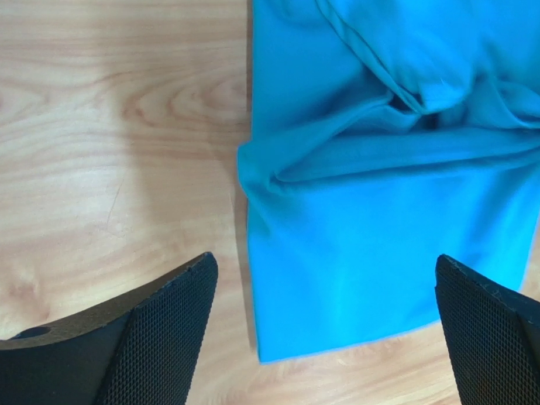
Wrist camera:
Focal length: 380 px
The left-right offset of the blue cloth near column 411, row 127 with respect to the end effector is 4.8 cm to the right.
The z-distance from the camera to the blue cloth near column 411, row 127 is 21.6 cm.
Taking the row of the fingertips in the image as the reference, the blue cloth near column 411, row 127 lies above it.
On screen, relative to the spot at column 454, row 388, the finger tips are higher.
